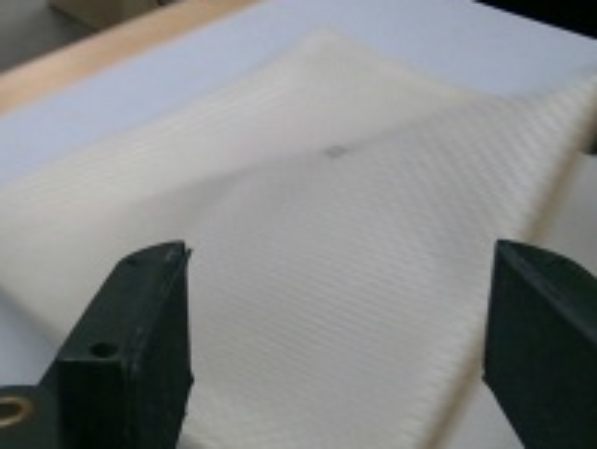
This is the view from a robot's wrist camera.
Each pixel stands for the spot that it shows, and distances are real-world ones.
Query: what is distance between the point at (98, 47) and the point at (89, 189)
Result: Roughly 217 millimetres in a straight line.
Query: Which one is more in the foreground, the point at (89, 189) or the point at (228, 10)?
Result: The point at (89, 189) is closest.
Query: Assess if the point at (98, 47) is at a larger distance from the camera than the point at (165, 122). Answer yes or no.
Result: Yes
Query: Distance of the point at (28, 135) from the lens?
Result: That's 416 millimetres.
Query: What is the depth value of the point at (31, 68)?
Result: I'd say 514 millimetres.
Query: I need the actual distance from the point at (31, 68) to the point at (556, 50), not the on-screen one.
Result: Around 396 millimetres, point to point.
